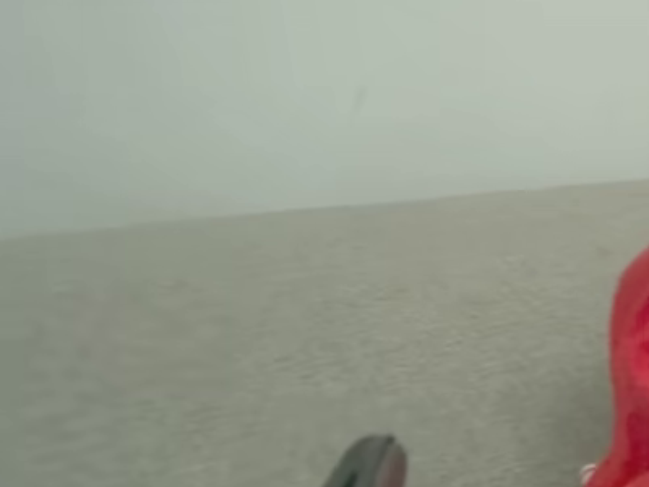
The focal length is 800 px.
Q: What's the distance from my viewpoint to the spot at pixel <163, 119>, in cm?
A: 53.1 cm.
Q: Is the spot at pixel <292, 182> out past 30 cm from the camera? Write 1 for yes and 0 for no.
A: 1
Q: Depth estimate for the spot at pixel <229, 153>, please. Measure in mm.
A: 554 mm.
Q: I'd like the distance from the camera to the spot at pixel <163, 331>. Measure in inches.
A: 10.9 in.
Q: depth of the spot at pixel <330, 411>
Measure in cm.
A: 23.8 cm.
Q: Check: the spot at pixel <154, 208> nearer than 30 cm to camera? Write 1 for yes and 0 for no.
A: 0
